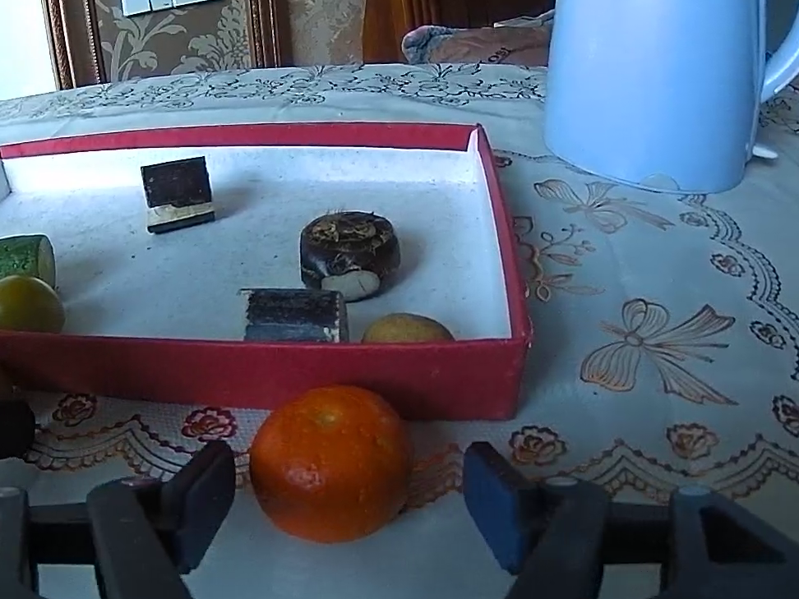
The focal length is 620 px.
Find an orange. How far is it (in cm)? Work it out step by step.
Location: (332, 456)
Endpoints: (250, 464), (411, 464)
Apparent size = 411 - 250 = 161 px
Actual size ≈ 3.7 cm
Depth = focal length × actual size / apparent size = 620 × 3.7 / 161 = 14.2 cm
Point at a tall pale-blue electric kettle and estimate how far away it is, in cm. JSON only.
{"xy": [661, 77], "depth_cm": 31.3}
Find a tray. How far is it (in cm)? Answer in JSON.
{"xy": [154, 307], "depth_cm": 25.4}
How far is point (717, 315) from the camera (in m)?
0.227
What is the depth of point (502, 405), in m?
0.187
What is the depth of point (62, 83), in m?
0.866
